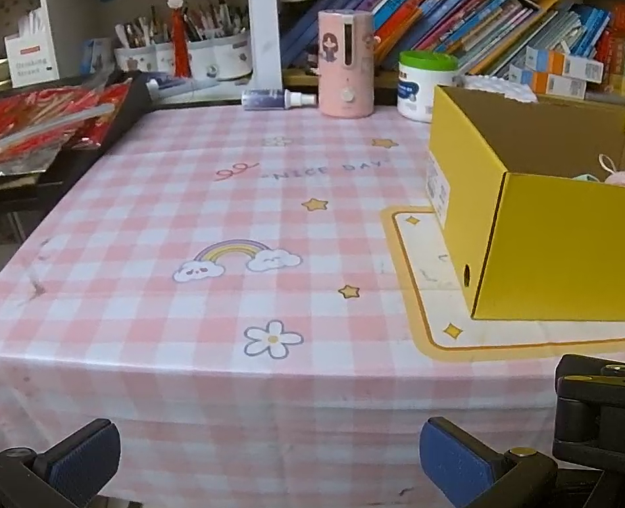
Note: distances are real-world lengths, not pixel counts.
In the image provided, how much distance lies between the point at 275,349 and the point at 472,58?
0.74m

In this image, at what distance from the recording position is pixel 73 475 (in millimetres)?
99

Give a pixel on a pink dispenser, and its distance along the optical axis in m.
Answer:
(345, 64), 0.696 m

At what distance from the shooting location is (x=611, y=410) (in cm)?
8.5

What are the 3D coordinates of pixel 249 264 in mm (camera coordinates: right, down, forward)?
(-53, 8, 413)

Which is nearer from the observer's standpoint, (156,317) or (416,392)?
(416,392)

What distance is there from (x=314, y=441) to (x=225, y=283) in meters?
0.14

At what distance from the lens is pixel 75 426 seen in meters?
0.34

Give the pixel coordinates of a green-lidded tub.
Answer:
[425,85]

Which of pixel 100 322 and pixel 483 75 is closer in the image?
pixel 100 322

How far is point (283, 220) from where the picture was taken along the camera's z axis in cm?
47.7

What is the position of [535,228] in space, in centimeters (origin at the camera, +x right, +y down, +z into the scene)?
(15.0, -2.0, 30.7)

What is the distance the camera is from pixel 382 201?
0.51m

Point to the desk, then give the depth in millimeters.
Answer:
(204,219), 479 millimeters

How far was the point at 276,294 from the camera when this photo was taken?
380mm

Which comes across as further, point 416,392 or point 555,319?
point 555,319

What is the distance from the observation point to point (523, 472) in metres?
0.08

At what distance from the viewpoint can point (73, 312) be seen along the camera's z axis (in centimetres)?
36.0

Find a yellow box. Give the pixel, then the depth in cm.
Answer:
[593, 252], 31.4 cm

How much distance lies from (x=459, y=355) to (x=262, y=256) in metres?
0.19

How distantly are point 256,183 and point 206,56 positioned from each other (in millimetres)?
522

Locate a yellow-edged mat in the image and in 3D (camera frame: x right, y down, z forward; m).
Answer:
(428, 299), at (0.091, 0.034, 0.376)
